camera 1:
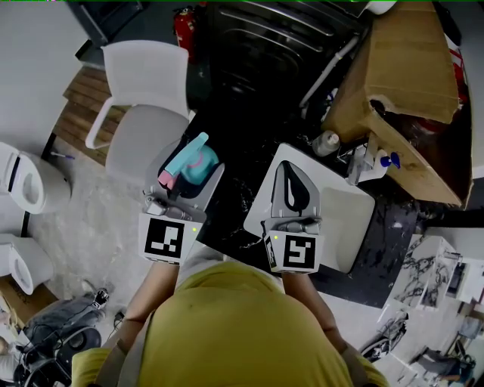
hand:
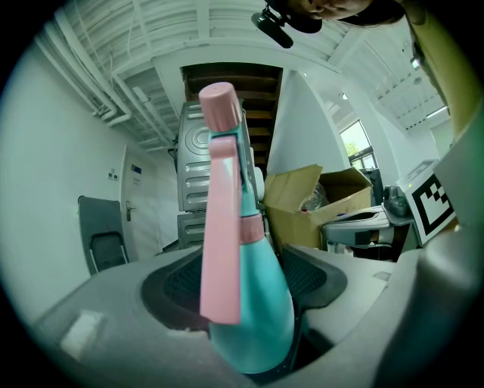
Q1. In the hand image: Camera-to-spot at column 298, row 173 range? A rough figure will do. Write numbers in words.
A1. Sixty-one centimetres.

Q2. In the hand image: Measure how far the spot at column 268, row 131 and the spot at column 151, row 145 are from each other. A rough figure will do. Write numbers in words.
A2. Two hundred thirty-four centimetres.

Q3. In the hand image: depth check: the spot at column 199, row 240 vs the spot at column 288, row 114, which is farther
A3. The spot at column 288, row 114.

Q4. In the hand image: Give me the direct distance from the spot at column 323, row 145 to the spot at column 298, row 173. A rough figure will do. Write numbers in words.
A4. Sixty-nine centimetres.

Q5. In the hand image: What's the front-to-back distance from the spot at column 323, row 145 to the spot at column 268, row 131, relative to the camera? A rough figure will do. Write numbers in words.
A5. Seventy-six centimetres.

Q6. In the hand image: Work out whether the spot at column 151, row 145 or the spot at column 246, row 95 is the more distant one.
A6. The spot at column 151, row 145.

